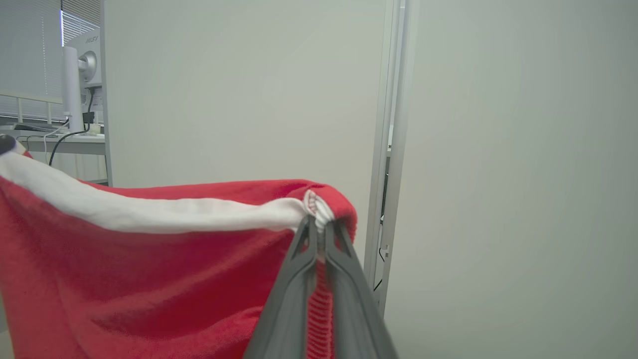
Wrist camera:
Check whether the distance from the camera to pixel <485, 70> is below 200 millimeters.
No.
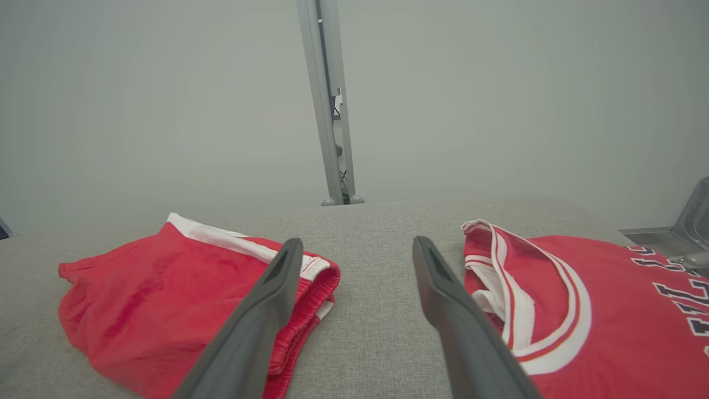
Check whether the distance from the camera to pixel <41, 205> is below 360 millimeters.
No.
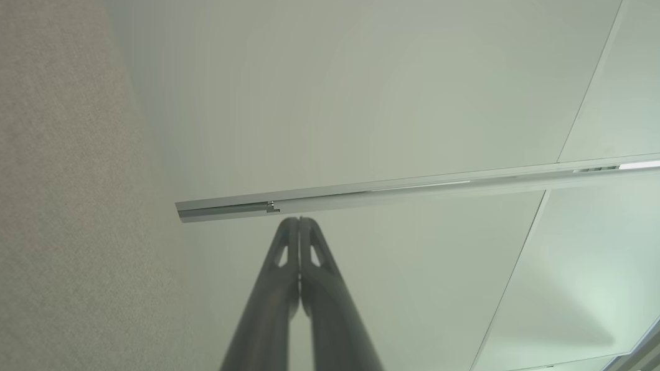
Check whether the distance from the camera to pixel <531, 326> is below 600 millimeters.
No.
